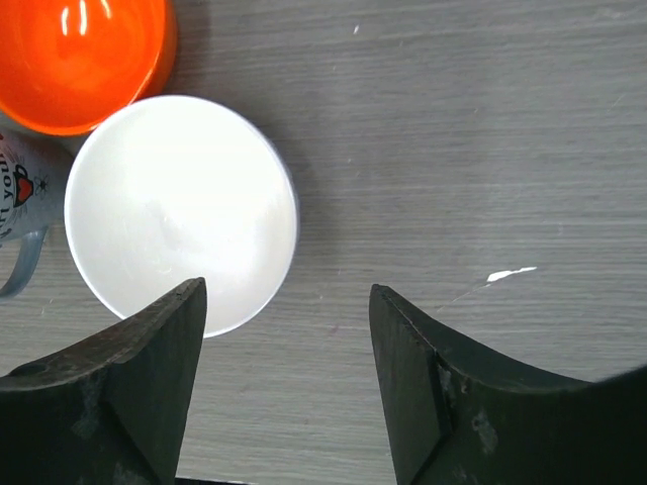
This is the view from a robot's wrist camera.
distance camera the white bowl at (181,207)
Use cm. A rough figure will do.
23 centimetres

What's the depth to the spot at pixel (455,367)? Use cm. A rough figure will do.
8 centimetres

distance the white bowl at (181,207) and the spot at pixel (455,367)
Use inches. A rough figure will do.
7 inches

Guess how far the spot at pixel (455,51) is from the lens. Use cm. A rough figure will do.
25 centimetres

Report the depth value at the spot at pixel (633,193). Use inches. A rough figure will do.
10 inches

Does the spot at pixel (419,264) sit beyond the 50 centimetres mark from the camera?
no

